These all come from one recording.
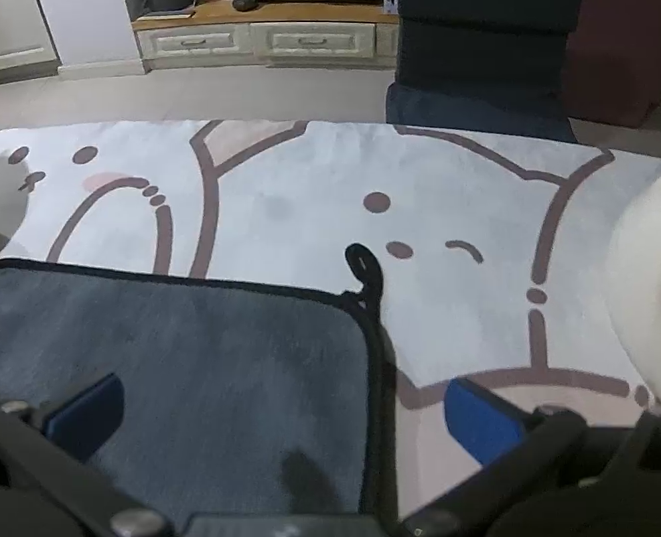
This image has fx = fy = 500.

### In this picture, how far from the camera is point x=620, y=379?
Around 0.262 m.

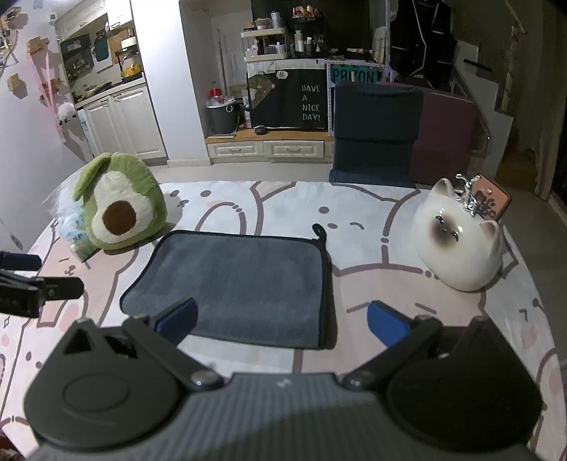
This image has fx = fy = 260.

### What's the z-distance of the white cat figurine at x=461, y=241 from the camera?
Around 0.304 m.

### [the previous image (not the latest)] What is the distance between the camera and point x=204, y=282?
Around 0.305 m.

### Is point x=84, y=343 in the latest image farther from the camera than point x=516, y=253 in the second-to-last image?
Nope.

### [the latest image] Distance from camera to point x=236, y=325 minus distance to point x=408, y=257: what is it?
Around -0.080 m.

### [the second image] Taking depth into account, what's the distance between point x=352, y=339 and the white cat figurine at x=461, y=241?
Around 0.201 m.

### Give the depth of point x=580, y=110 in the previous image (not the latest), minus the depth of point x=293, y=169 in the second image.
-0.408 m.

